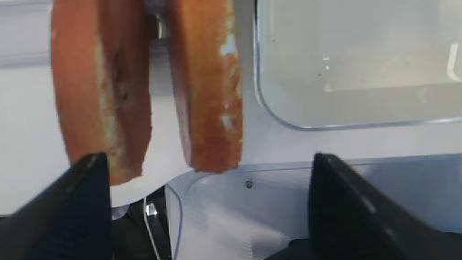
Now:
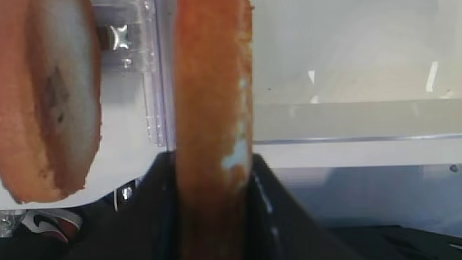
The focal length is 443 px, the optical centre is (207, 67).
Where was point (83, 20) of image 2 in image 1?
[138, 3]
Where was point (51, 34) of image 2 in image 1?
[116, 9]
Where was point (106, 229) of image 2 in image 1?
on the gripper
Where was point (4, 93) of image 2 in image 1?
[77, 63]
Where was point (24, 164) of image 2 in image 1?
[96, 138]
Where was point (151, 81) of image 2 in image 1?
hidden
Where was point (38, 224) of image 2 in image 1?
hidden
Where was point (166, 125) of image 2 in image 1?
hidden
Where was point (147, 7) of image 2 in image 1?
out of view
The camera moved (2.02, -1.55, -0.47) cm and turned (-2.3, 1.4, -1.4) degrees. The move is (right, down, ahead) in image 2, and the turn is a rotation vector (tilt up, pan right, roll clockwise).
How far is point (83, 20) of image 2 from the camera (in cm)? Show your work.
In image 1: (138, 3)
Lens distortion: small
Corrected for the turn = (138, 3) rotated by (2.3, -1.4, 1.4) degrees = (128, -17)
Shift in x = 128 - 83 = 45 px
Pixels from centre = 128 - 207 = -79 px
Depth = (focal length · move right - pixels from centre · move ahead) / shift = (443 · 2.02 - (-79) · (-0.47)) / 45 = (894.86 - 37.13) / 45 = 857.73 / 45 = 19.1 cm
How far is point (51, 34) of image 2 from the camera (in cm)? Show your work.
In image 1: (116, 9)
Lens distortion: small
Corrected for the turn = (116, 9) rotated by (2.3, -1.4, 1.4) degrees = (106, -12)
Shift in x = 106 - 51 = 55 px
Pixels from centre = 106 - 207 = -101 px
Depth = (focal length · move right - pixels from centre · move ahead) / shift = (443 · 2.02 - (-101) · (-0.47)) / 55 = (894.86 - 47.47) / 55 = 847.39 / 55 = 15.4 cm
